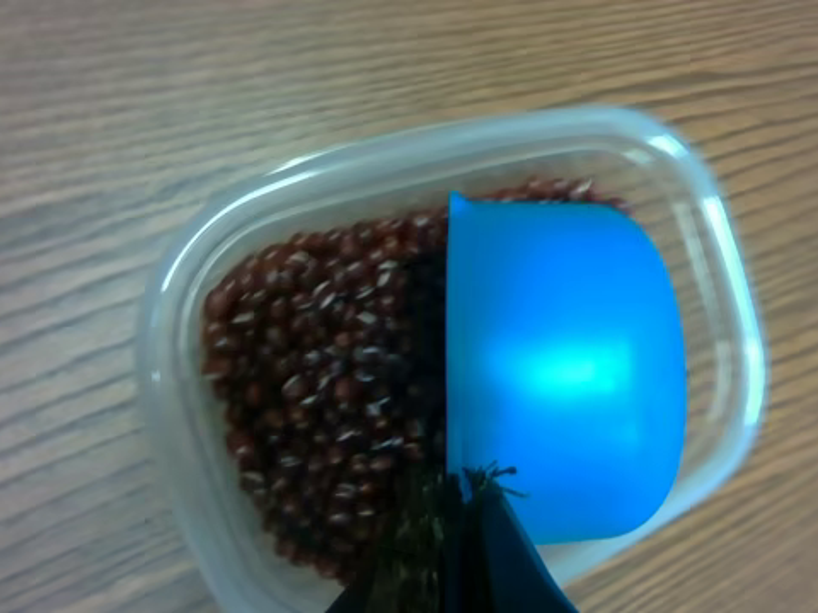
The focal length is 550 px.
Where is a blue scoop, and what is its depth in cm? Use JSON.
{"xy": [564, 339], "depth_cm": 10.7}
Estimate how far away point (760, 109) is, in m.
0.27
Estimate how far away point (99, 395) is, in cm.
17.0
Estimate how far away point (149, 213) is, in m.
0.18
